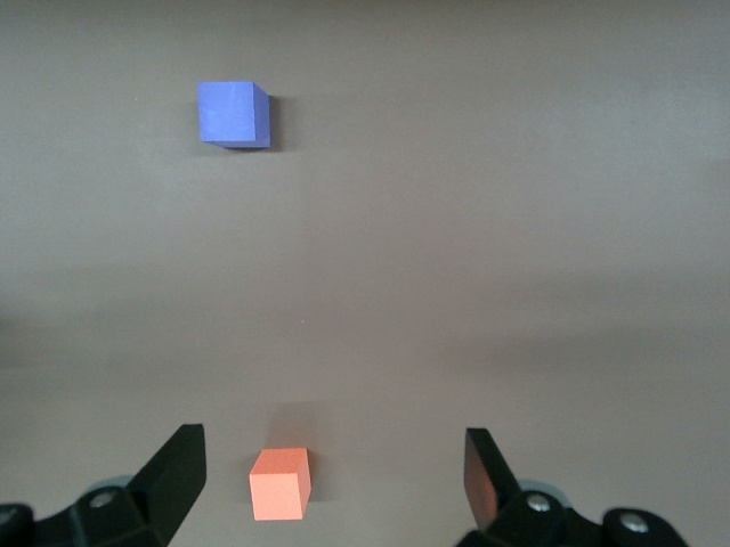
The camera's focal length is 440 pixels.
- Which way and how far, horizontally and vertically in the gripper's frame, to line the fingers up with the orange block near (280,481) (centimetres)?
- Left: 9 centimetres, down: 23 centimetres.
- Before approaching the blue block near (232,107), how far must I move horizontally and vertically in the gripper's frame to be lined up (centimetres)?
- Left: 13 centimetres, up: 20 centimetres.
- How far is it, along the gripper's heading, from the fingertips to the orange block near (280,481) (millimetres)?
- 348 millimetres.
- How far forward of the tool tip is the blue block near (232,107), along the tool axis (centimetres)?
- 32 centimetres.
